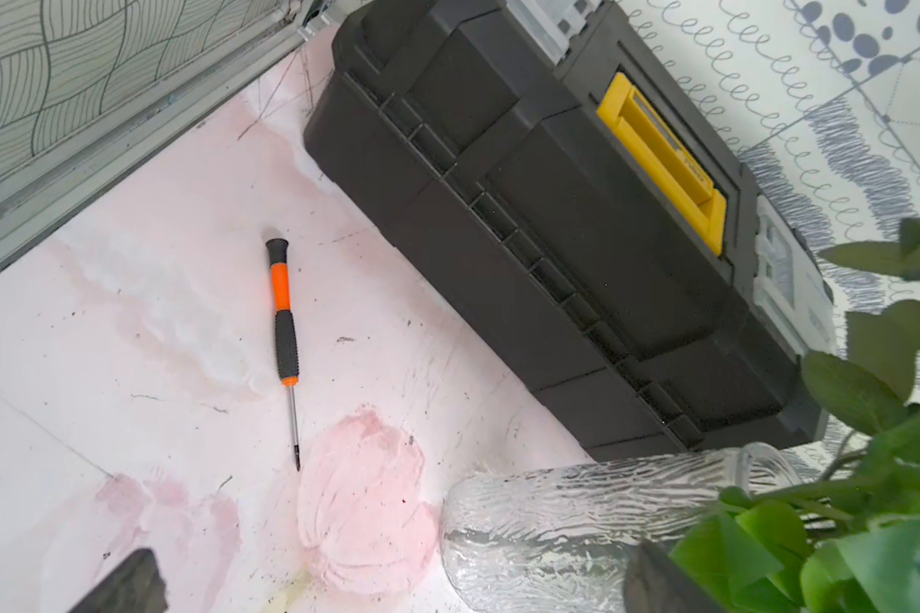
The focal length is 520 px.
You point straight at the black toolbox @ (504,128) after moving 6.6 cm to the right and 2.6 cm up.
The remaining forward travel before the fingers are even with the orange-and-black screwdriver is 21.3 cm.
Compared with the fingertips, the orange-and-black screwdriver sits off to the side by 6.8 cm to the left.
